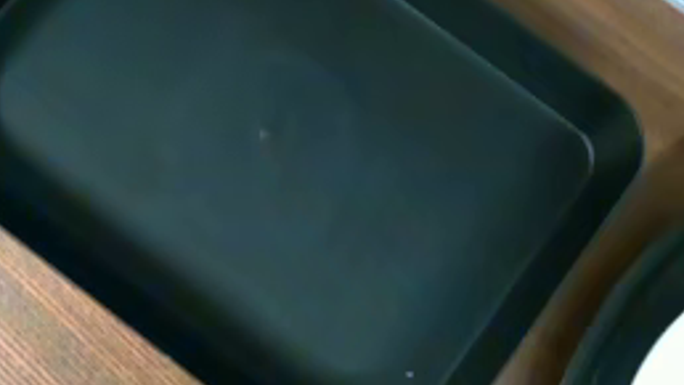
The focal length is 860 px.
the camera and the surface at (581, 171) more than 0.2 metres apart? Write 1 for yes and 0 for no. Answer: 1
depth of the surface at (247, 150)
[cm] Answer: 37.9
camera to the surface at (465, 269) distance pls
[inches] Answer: 14.6
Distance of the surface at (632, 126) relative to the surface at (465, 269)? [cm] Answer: 9.3
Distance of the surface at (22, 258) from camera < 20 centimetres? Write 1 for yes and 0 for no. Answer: 0
